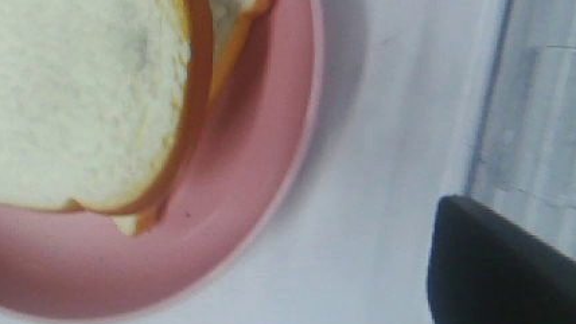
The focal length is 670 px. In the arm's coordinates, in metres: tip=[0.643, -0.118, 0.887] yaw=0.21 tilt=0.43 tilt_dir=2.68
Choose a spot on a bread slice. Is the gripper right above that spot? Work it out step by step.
Bread slice: at (37, 58)
Going straight down, the gripper lands at: (294, 145)
Offset right in the picture ≈ -0.085 m
Offset up in the picture ≈ 0.027 m
Picture right, in the arm's axes = (cos(yaw), sin(yaw)) = (cos(0.21), sin(0.21)) = (0.978, 0.208)
Picture up, in the arm's axes = (-sin(yaw), cos(yaw)) = (-0.208, 0.978)
Move = offset right × picture right + offset up × picture up = -0.085 × (0.978, 0.208) + 0.027 × (-0.208, 0.978) = (-0.089, 0.009) m
New position = tip + move = (0.643, -0.118) + (-0.089, 0.009) = (0.554, -0.109) m
Length of the move = √((-0.089)² + 0.009²) = 0.089 m
Lined up (within 0.02 m)? 0.089 ≥ 0.02, so no
